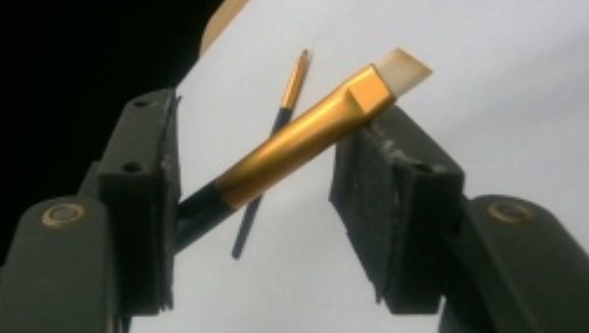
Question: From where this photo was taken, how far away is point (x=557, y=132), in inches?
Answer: 7.1 inches

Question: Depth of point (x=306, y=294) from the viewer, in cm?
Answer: 27.3 centimeters

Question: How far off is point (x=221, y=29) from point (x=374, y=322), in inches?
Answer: 18.3 inches

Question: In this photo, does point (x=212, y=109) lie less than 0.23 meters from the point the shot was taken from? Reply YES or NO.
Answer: NO

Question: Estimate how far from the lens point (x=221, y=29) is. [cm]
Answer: 61.0 centimeters

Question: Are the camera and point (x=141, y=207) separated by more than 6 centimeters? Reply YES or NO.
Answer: YES

